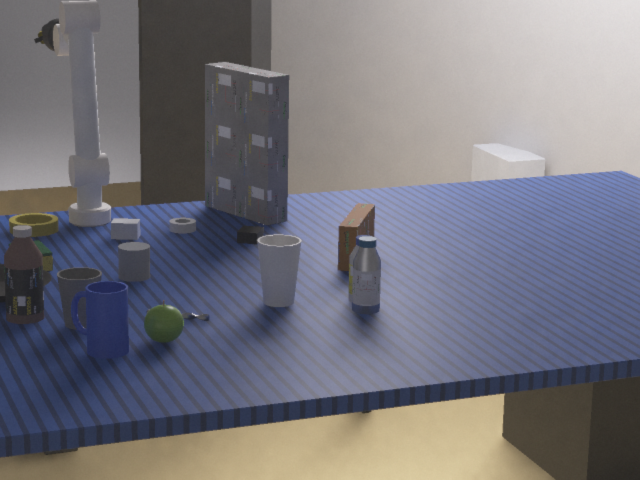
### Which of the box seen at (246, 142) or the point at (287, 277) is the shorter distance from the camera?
The point at (287, 277)

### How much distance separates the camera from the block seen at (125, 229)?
Around 3.0 meters

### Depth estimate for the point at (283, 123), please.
Around 3.1 meters

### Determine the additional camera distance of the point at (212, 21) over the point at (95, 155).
Around 1.5 meters

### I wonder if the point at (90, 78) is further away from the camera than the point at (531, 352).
Yes

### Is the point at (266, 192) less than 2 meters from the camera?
No

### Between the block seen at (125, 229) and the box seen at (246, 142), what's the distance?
Around 0.3 meters

